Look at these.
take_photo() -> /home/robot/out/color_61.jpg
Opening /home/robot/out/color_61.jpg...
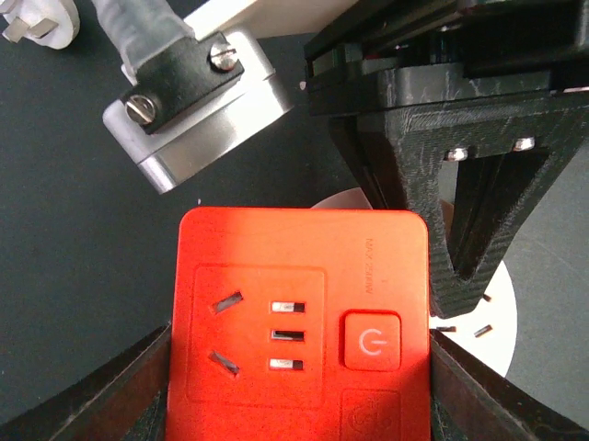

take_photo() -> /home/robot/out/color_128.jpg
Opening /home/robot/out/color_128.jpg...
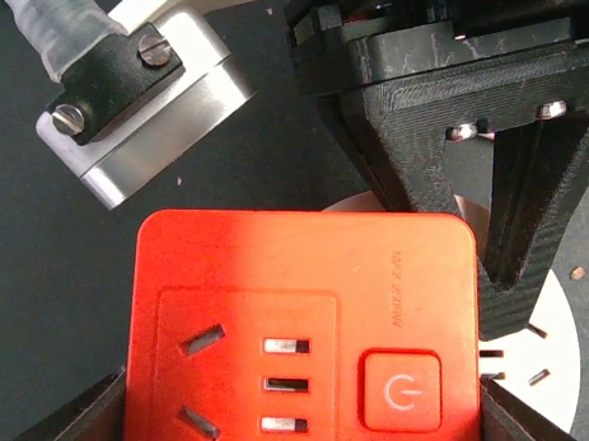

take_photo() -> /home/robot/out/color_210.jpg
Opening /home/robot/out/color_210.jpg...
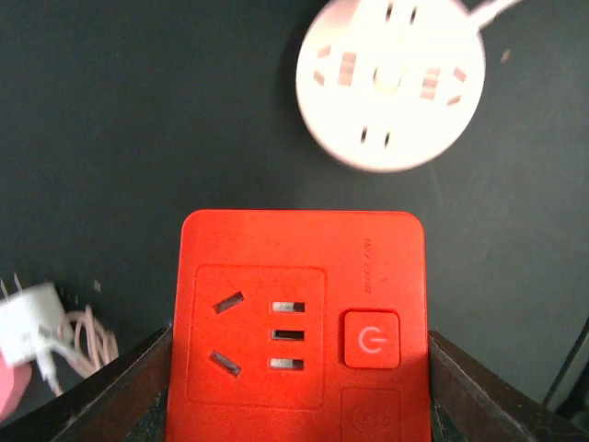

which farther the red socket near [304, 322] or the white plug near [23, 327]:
the white plug
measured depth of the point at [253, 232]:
8.6cm
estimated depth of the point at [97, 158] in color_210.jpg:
24.9cm
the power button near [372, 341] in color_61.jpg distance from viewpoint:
8.0cm
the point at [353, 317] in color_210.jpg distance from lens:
8.1cm
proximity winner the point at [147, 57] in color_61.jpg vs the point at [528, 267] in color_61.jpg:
the point at [147, 57] in color_61.jpg
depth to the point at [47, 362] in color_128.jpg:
19.4cm
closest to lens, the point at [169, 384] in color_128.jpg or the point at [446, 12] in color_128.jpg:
the point at [169, 384] in color_128.jpg
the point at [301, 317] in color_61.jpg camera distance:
8.2cm
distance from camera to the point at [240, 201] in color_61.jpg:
17.9cm
